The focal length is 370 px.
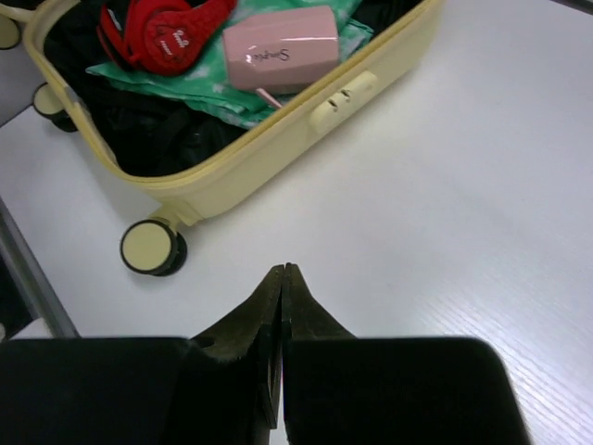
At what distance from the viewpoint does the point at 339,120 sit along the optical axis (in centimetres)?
36.6

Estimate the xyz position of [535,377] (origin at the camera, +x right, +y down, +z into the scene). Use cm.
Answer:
(19.2, 12.3, 29.3)

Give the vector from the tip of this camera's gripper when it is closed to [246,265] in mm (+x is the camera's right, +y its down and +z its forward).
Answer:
(-48, 22, 228)

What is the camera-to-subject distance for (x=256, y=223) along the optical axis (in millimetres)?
396

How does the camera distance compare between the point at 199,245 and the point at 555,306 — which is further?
the point at 199,245

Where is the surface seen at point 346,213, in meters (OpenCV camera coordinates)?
(0.051, -0.012, 0.383)

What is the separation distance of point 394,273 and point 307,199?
12.0 centimetres

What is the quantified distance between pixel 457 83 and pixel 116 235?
17.21 inches

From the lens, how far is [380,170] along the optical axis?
0.40m

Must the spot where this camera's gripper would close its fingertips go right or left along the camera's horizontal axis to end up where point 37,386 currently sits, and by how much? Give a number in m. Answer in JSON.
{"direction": "left", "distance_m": 0.017}

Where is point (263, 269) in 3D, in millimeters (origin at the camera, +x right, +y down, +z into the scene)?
(-35, 45, 373)

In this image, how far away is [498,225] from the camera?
351 mm

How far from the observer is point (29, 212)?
456mm

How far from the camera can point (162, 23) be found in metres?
0.40

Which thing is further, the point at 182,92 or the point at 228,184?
the point at 182,92

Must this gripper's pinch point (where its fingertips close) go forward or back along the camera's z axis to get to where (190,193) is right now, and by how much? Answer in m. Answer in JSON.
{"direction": "forward", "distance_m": 0.178}

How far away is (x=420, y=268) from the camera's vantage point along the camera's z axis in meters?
0.35

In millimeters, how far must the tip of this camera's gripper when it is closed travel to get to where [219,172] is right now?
201

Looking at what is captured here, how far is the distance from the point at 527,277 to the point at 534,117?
186 millimetres

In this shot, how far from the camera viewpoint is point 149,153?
1.411 ft

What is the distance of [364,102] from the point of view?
380mm

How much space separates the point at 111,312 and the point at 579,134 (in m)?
0.52

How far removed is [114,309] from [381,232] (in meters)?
0.29

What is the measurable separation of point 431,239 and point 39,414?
0.36m

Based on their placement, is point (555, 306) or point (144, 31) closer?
point (555, 306)
